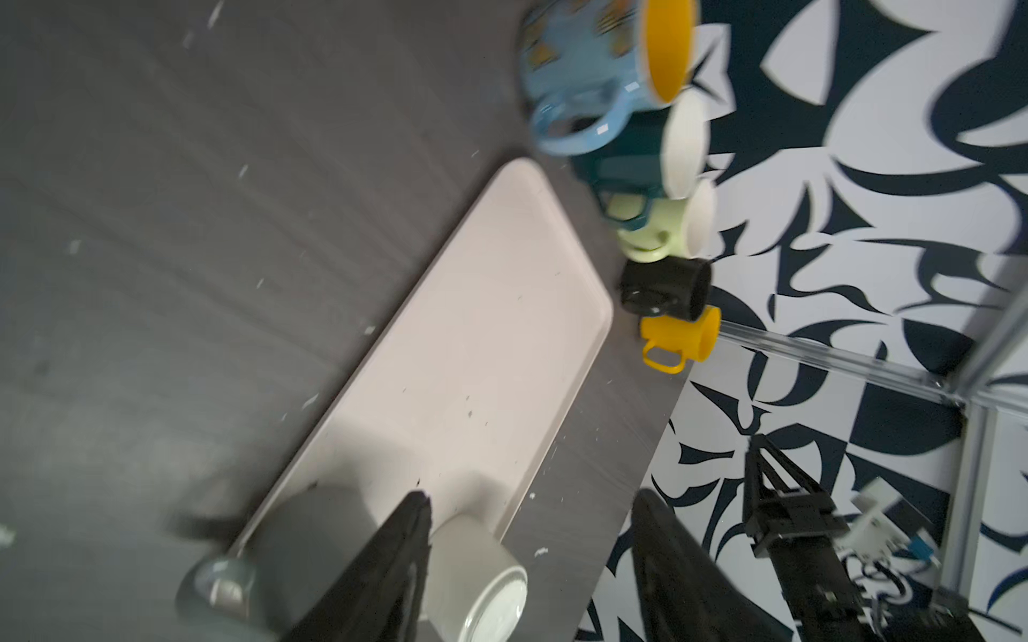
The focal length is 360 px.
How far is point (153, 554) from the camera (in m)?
0.202
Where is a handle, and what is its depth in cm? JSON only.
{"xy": [651, 344], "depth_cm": 57.0}
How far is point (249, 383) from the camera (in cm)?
21.7
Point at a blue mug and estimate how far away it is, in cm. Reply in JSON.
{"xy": [605, 52], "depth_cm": 24.7}
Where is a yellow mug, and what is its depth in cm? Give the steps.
Location: (683, 337)
Opposite edges: (643, 348), (718, 335)
Apparent size = sqrt((718 - 643)^2 + (348 - 335)^2) = 76 px
Real size: about 11.7 cm
Distance from the camera = focal length * real size / apparent size = 360 * 11.7 / 76 = 55.4 cm
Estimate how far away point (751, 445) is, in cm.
40.6
